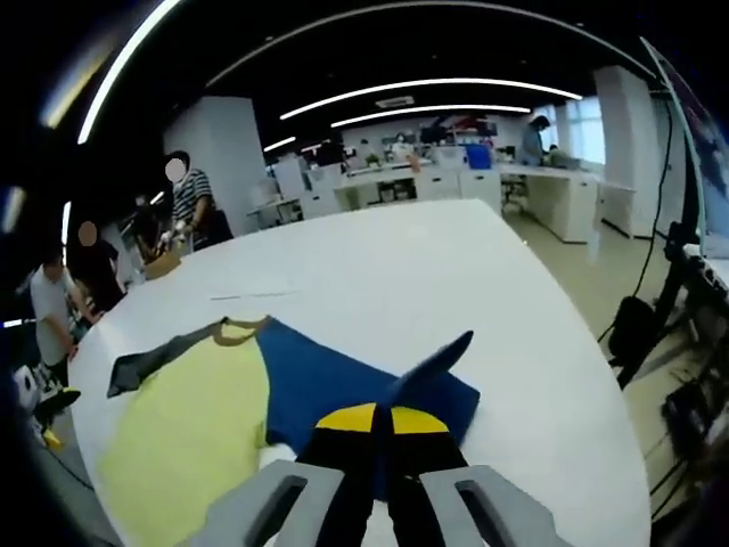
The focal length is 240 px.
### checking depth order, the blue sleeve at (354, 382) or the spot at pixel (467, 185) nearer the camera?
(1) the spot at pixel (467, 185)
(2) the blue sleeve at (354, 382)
(2) the blue sleeve at (354, 382)

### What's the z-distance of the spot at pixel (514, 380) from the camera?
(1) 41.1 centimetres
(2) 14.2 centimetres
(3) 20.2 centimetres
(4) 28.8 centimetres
(3) 20.2 centimetres

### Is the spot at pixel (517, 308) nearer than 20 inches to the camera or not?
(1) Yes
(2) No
(1) Yes

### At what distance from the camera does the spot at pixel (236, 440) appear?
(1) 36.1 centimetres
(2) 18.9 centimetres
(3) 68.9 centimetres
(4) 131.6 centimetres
(2) 18.9 centimetres

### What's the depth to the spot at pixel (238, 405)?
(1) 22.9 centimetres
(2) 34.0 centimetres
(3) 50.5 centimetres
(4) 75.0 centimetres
(1) 22.9 centimetres

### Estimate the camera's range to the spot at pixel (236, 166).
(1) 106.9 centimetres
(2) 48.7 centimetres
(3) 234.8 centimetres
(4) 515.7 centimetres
(3) 234.8 centimetres

